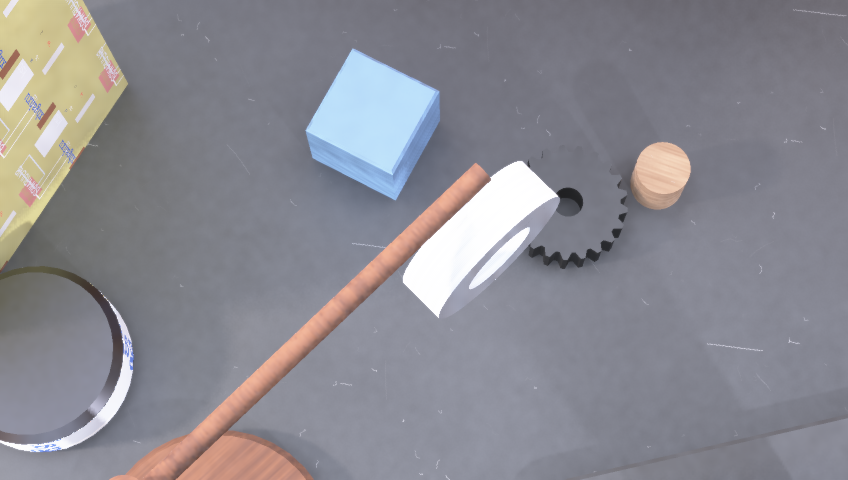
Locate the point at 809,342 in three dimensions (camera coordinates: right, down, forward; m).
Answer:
(0.187, 0.050, 0.820)

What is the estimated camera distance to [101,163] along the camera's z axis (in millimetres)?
847

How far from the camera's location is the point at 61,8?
28.91 inches

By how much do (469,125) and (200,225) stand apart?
0.14 meters

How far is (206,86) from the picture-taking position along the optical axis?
0.86m

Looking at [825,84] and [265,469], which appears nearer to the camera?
[265,469]

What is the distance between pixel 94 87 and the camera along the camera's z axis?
0.82 metres

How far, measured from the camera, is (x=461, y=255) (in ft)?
1.96

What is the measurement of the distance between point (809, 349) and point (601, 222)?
118mm

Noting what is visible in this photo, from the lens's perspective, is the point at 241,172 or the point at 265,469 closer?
the point at 265,469

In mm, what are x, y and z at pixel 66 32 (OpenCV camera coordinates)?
(-159, -92, 753)

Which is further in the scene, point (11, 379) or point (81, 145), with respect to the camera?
point (81, 145)

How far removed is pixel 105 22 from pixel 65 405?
20.6 centimetres

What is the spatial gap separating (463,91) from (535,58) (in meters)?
0.04

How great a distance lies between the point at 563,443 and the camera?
0.81 m

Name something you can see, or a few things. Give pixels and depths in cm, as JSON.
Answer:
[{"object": "block", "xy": [374, 123], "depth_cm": 80.1}]

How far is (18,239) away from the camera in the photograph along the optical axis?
2.729 feet

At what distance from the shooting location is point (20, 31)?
2.325ft
